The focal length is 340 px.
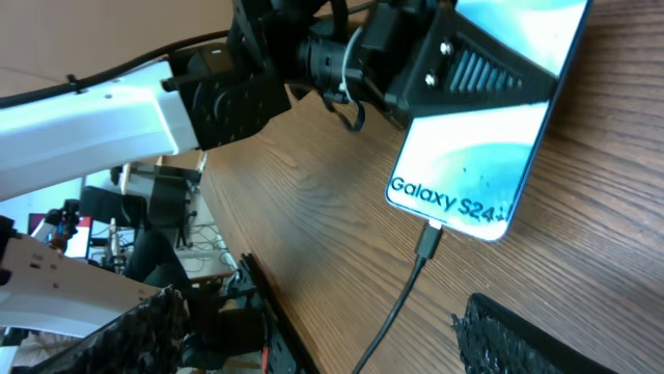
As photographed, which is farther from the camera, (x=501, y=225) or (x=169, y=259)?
(x=169, y=259)

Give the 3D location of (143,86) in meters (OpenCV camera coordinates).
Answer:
(-0.126, -0.067, 0.228)

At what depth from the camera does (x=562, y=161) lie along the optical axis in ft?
0.78

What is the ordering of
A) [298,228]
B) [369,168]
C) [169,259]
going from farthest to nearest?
[169,259] → [298,228] → [369,168]

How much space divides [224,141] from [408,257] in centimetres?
20.6

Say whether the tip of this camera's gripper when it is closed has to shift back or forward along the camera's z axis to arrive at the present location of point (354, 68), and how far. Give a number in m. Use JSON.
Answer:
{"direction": "forward", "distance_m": 0.104}

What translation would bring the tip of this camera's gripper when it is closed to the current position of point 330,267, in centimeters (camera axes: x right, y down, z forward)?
(0.2, 7.1, 33.9)

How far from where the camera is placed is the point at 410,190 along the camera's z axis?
210 mm

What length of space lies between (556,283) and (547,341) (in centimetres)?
20.5

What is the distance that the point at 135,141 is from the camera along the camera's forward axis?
23.7cm

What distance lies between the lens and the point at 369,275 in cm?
37.7

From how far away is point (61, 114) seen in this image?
21.3 cm

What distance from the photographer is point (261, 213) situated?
611mm

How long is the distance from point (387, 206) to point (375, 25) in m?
0.21

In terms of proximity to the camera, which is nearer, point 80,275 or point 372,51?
point 372,51

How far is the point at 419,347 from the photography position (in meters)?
0.31

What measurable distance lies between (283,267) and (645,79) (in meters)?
0.46

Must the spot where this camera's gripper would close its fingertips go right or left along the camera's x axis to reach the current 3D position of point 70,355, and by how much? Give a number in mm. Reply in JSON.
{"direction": "left", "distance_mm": 45}

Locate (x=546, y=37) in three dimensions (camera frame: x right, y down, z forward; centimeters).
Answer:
(12.2, -8.3, 18.7)

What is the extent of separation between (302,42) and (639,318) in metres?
0.28

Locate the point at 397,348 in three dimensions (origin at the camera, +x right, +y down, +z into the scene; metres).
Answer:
(0.069, 0.162, 0.334)

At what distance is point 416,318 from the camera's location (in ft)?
1.05

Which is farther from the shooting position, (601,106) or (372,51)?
(601,106)

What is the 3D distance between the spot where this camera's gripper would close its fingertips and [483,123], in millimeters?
154

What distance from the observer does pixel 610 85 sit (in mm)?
220

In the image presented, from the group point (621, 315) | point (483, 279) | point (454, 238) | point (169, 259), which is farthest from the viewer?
point (169, 259)

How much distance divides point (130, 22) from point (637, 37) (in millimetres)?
862
